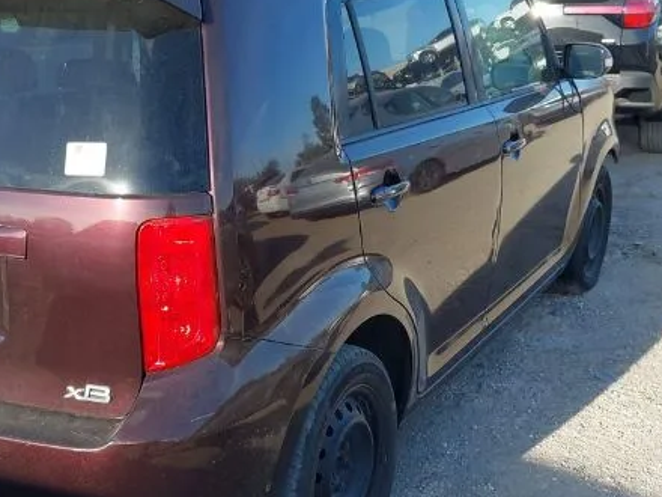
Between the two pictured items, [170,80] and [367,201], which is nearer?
[170,80]

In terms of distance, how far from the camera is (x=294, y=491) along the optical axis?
2631 millimetres

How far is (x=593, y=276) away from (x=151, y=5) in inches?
155

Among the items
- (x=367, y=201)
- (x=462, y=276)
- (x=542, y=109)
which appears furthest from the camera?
(x=542, y=109)

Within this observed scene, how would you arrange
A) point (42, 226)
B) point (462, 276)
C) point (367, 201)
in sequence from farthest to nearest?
point (462, 276) → point (367, 201) → point (42, 226)

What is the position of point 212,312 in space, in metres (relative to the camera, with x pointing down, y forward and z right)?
(0.15, 2.33, -0.28)

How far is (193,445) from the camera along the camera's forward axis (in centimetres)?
229

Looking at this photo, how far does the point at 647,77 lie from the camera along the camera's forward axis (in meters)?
8.28

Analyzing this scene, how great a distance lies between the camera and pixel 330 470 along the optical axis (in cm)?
288

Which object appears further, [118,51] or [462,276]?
[462,276]

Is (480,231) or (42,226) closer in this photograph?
(42,226)

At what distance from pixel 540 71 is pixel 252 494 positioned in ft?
9.20

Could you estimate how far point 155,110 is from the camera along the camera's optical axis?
2278mm

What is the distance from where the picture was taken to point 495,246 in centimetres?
393

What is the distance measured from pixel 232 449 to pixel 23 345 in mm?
579

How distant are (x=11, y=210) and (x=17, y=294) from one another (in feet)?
0.69

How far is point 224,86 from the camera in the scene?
2.36m

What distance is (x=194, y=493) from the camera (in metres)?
2.33

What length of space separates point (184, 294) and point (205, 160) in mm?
323

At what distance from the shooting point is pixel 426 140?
10.7 feet

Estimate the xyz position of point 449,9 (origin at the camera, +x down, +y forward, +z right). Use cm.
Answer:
(-89, 371, 43)

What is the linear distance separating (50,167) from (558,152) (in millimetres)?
2871

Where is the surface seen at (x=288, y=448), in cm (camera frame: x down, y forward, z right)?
(52, 254, -11)
